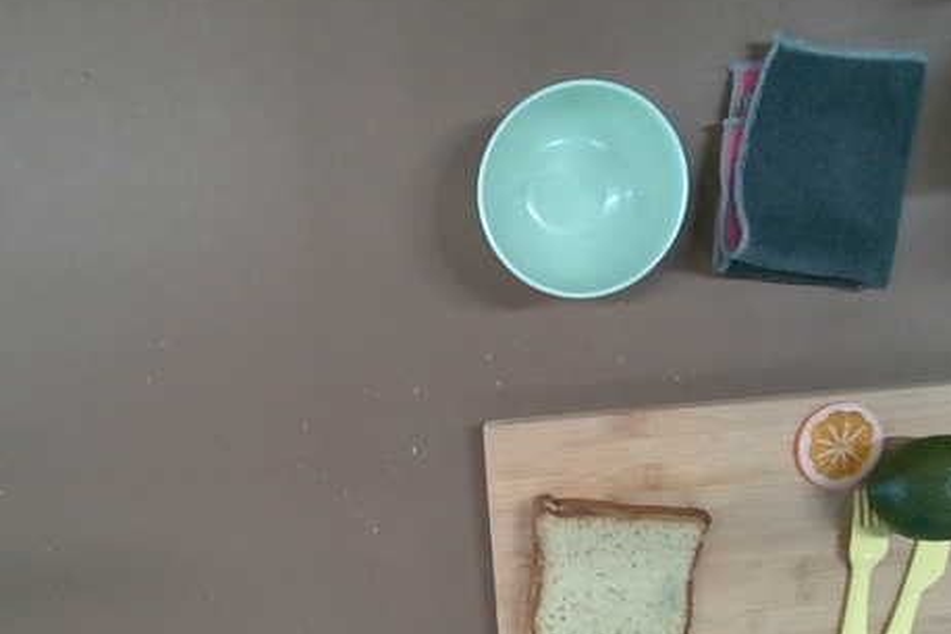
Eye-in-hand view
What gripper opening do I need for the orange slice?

5.9 centimetres

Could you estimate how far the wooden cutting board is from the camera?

55.7 centimetres

